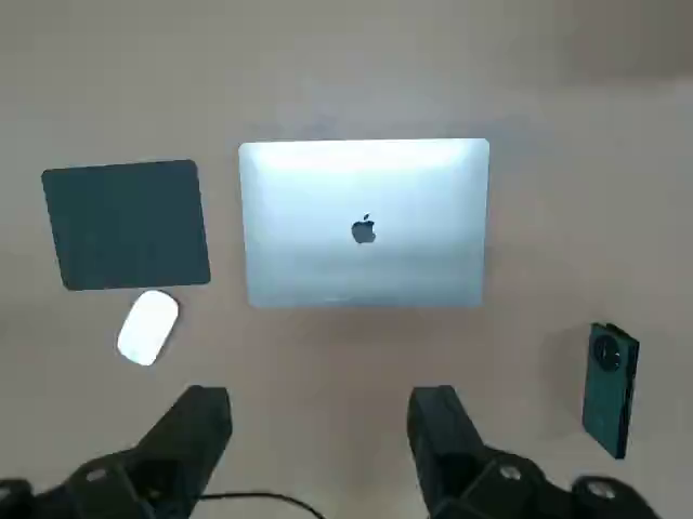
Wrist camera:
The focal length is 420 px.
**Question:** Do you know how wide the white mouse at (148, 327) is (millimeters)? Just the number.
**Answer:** 60

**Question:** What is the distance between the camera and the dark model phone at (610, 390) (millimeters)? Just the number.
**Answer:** 527

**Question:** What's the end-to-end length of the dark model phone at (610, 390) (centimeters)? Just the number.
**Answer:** 16.3

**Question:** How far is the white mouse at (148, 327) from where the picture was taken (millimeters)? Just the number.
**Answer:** 562

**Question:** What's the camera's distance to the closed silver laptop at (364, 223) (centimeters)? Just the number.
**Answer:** 53.1

